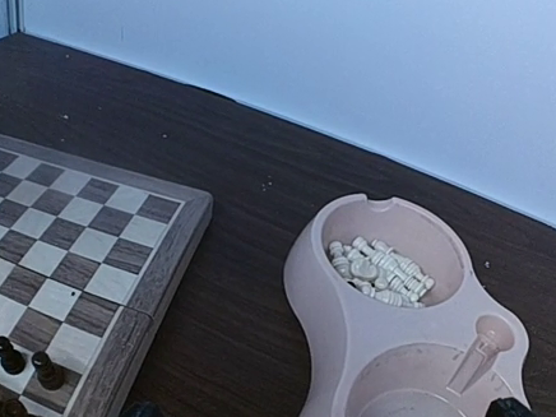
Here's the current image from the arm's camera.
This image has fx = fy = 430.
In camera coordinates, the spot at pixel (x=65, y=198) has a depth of 35.1 centimeters.
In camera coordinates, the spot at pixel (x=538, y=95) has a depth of 44.5 centimeters.
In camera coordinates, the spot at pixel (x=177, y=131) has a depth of 50.8 centimeters.
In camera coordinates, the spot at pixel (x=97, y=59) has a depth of 64.0 centimeters.
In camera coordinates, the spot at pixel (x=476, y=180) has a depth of 53.7 centimeters.
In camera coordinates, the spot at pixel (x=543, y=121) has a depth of 45.8 centimeters.
